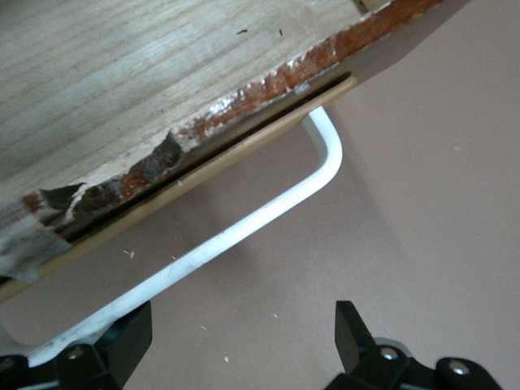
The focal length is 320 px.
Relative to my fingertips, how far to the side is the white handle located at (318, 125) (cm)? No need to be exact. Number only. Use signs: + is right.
4
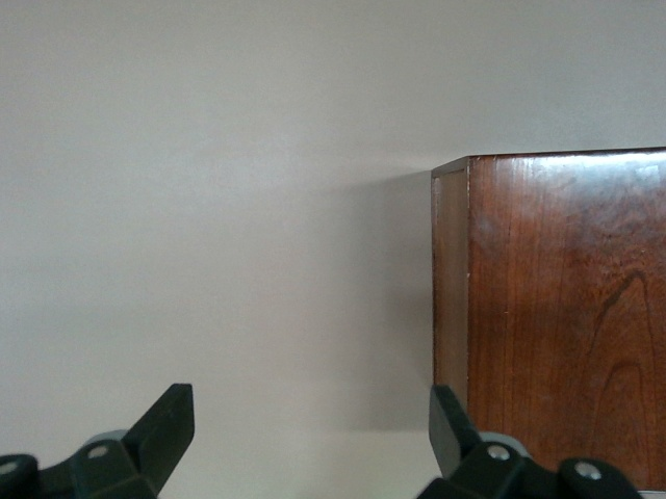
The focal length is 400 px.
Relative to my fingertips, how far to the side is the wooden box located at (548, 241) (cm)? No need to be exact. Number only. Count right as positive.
21
